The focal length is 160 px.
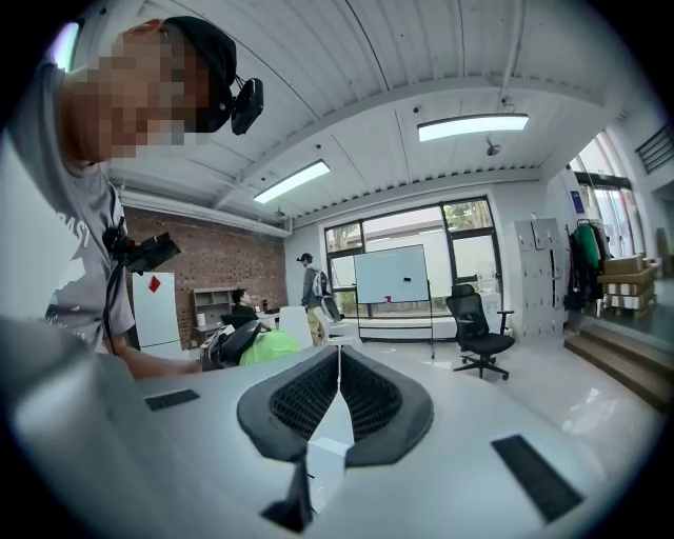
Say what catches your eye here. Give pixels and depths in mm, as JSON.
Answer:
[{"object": "cabbage", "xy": [268, 344], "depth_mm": 193}]

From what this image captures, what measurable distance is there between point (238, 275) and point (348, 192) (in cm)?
264.6

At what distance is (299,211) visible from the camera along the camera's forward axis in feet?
11.197

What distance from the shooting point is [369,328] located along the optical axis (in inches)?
112.47

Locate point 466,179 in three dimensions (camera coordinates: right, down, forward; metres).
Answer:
(2.211, -1.557, 2.088)

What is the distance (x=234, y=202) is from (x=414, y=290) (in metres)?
3.514

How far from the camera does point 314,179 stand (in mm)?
2308

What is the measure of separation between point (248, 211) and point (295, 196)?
3.706 ft

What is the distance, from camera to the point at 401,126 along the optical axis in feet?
4.406

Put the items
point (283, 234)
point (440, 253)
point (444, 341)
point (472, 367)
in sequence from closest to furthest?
point (472, 367)
point (444, 341)
point (440, 253)
point (283, 234)

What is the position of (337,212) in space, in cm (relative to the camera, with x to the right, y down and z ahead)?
(-0.4, -121.5, 324.8)

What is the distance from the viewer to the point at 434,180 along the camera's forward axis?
235.2cm

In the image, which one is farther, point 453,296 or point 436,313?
point 436,313

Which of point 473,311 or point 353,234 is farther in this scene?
point 353,234

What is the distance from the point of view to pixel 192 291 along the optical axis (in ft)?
6.624

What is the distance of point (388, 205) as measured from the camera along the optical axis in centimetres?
286.8

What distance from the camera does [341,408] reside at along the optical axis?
0.485 meters

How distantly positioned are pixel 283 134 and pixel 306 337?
6.435 feet
